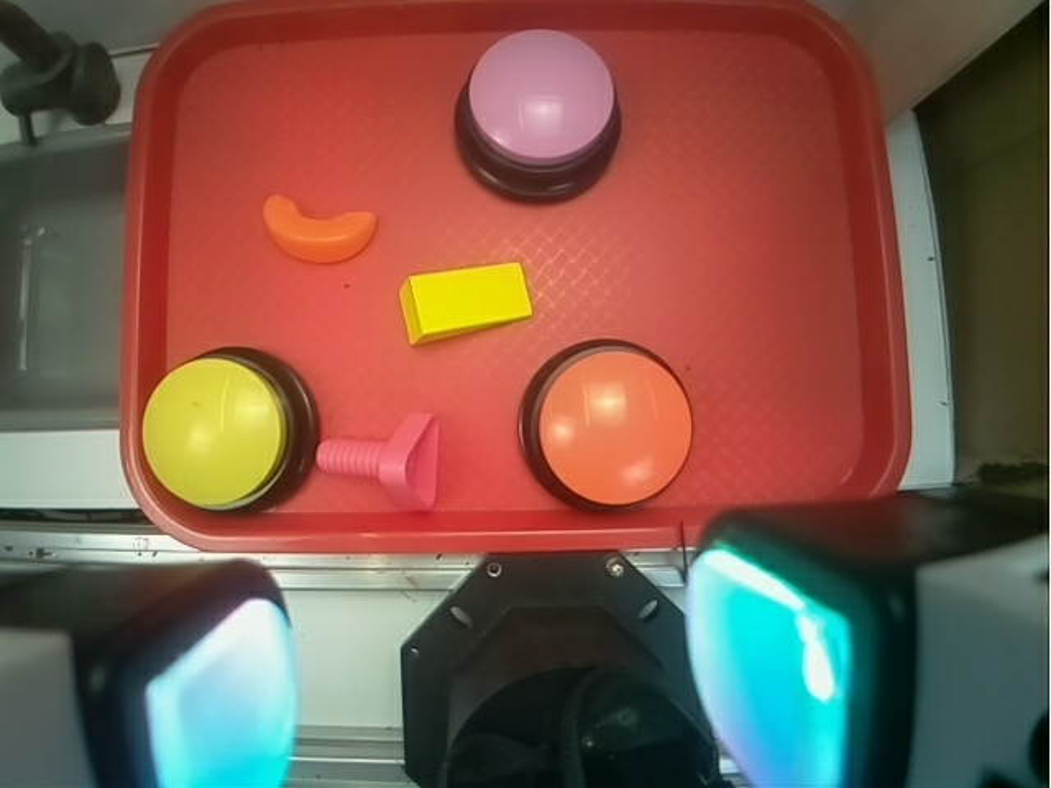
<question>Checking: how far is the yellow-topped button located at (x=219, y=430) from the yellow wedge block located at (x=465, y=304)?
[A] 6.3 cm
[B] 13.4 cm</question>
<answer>B</answer>
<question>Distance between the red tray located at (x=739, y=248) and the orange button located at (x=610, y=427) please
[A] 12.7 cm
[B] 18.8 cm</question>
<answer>A</answer>
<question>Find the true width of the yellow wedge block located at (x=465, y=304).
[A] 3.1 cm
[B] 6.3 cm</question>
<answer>A</answer>
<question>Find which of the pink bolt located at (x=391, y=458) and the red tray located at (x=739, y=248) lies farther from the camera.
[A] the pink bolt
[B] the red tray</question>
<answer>B</answer>
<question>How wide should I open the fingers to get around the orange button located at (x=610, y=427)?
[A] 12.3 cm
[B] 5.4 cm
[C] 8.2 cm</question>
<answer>C</answer>
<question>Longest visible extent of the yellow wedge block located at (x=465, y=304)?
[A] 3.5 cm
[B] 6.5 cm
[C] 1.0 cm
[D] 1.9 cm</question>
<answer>B</answer>
